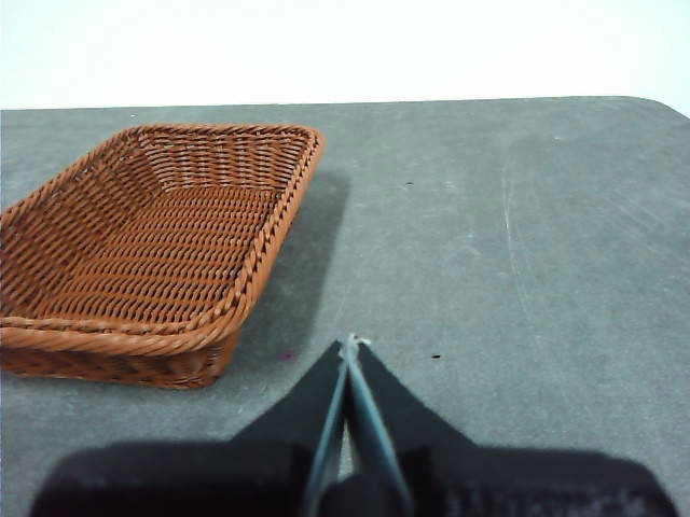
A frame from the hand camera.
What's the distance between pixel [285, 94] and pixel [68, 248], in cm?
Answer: Roughly 42.8 centimetres.
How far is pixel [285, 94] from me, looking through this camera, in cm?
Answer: Looks like 69.7 centimetres.
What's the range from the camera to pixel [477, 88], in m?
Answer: Pixel [477, 88] sits about 0.687 metres away.
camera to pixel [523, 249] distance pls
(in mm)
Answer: It's about 384 millimetres away.
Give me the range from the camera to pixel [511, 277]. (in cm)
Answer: 35.3 centimetres from the camera.
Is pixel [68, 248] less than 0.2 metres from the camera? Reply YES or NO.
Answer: NO
